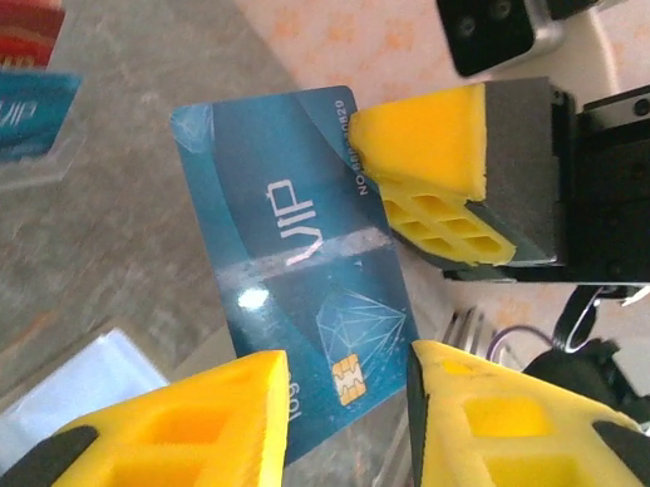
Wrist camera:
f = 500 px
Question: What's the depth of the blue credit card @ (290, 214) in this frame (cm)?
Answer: 12.2 cm

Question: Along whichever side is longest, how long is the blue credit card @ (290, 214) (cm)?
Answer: 8.4 cm

